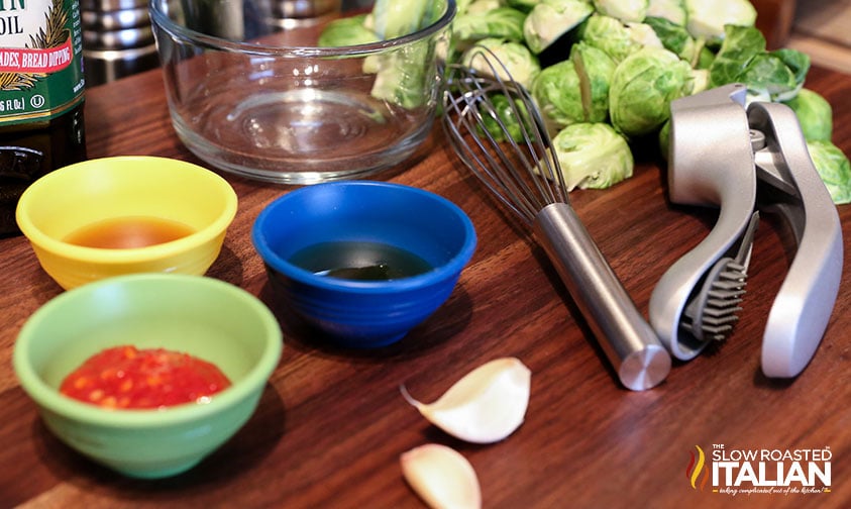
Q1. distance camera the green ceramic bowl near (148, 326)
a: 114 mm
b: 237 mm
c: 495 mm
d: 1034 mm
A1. c

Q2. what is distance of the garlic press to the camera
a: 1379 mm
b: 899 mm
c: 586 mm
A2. c

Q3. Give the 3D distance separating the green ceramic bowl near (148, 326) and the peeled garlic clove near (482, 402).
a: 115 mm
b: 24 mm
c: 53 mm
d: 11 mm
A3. a

